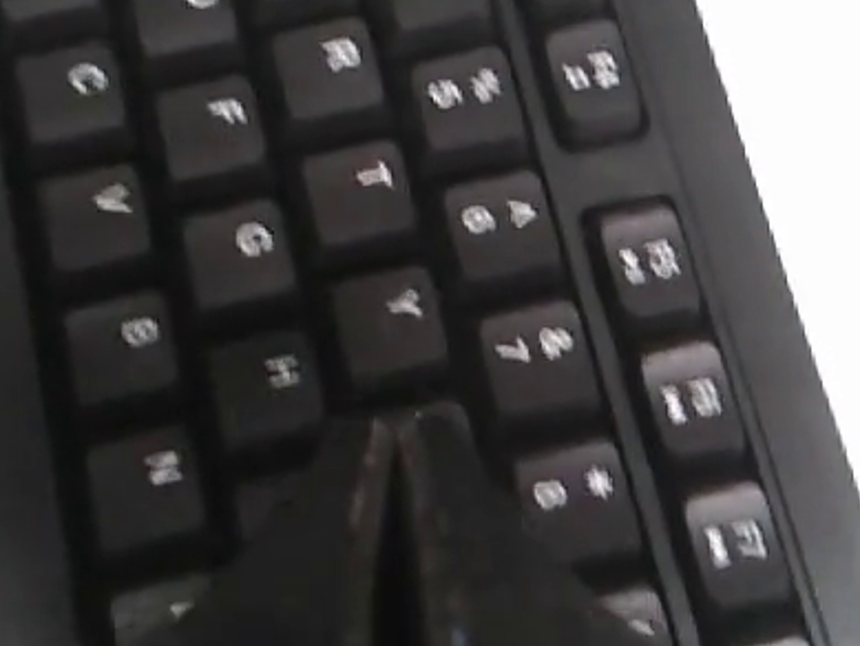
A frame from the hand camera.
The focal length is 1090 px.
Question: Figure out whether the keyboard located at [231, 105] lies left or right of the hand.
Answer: left

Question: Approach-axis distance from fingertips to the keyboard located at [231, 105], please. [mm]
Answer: ~59 millimeters

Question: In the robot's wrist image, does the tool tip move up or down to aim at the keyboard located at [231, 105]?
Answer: up

